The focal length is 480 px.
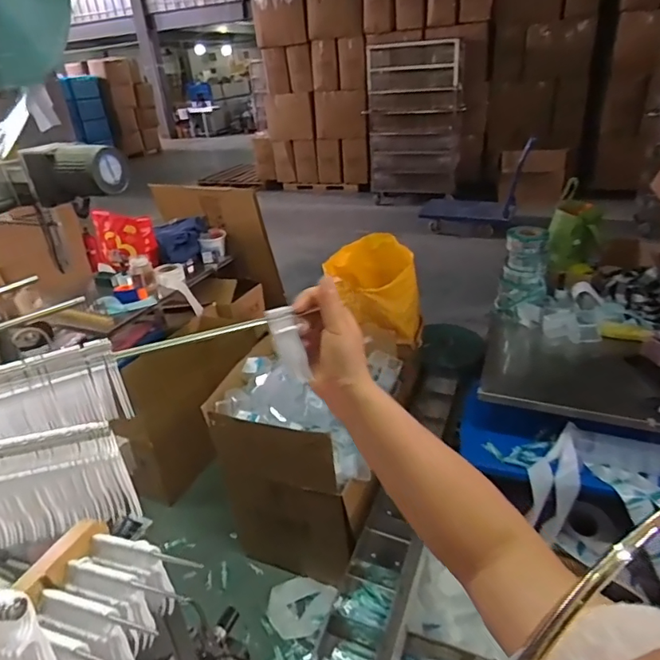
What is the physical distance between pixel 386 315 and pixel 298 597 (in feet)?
3.129

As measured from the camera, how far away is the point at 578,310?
1.747 meters

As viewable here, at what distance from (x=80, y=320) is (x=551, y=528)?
1.831 m

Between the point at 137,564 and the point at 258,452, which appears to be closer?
the point at 137,564

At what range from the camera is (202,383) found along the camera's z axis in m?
1.963

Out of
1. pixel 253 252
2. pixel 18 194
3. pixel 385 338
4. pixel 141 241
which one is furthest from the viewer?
pixel 253 252

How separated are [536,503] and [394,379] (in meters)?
0.588

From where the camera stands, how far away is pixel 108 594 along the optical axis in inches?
16.43

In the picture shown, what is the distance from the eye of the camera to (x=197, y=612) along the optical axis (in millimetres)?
1073

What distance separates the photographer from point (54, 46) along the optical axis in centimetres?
83.7

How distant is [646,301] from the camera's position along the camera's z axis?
178.9 centimetres

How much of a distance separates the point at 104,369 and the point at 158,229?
223.4 centimetres

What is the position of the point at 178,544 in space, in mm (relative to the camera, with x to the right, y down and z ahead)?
(-538, 754, 1772)

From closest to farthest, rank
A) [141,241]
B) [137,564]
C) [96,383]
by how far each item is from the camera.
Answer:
[96,383] → [137,564] → [141,241]

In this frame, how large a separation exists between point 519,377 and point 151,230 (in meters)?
1.747

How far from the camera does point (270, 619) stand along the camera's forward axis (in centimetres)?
153.6

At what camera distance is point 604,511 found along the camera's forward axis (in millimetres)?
1535

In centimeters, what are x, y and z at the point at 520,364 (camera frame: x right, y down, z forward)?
(71.2, 12.6, 181.4)

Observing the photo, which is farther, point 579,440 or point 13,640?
point 579,440

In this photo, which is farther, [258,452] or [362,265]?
[362,265]

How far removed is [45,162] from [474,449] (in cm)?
134.0

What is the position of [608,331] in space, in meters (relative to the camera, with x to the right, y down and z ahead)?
(0.974, 0.001, 1.682)

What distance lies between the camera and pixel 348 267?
193.5 cm
